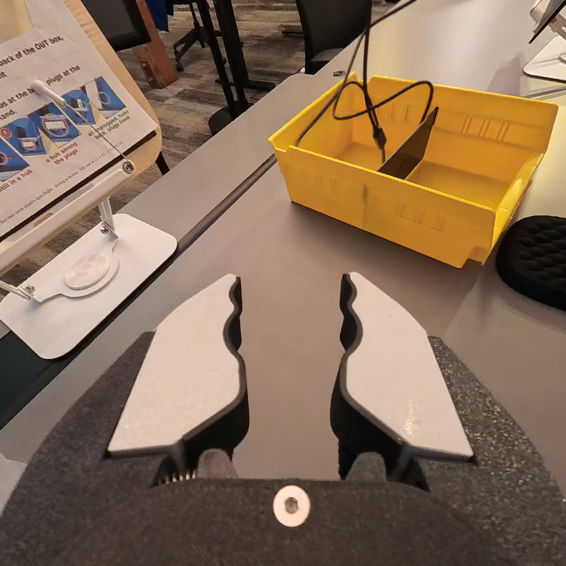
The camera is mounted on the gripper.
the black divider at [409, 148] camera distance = 0.410 metres
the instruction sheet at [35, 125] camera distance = 0.293 metres
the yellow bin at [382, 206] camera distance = 0.357 metres
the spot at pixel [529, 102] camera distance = 0.358 metres
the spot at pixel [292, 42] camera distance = 2.911 metres
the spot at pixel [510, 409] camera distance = 0.259 metres
